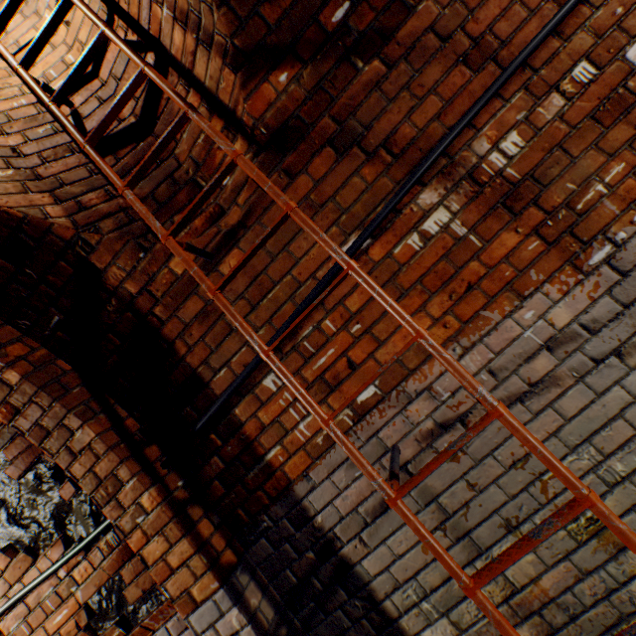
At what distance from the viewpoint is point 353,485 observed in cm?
150

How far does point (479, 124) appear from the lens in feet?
4.53

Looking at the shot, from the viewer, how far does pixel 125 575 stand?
1.73 m

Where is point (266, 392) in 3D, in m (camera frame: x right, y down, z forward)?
(-0.26, 0.37, 1.59)

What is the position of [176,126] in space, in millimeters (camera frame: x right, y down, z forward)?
(-573, -774, 1286)

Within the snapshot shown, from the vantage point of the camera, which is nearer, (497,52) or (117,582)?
(497,52)

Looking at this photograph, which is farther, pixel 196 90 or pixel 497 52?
pixel 196 90

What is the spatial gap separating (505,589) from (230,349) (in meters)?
1.60

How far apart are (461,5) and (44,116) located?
2165 millimetres

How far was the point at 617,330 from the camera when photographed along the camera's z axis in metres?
1.27

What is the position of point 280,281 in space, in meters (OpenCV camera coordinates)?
(-0.18, -0.18, 1.55)

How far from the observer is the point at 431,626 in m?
1.39

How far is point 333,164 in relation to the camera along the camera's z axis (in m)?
1.47

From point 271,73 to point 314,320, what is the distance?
3.60 ft

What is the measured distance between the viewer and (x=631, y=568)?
1.23 m

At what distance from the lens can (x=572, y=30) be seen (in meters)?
1.31

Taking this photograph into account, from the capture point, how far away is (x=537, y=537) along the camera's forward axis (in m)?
0.89

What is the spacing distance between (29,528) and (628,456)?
3027 millimetres

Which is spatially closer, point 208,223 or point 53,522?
point 208,223

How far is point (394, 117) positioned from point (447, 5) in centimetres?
48

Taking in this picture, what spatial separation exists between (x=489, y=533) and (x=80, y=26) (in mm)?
3355
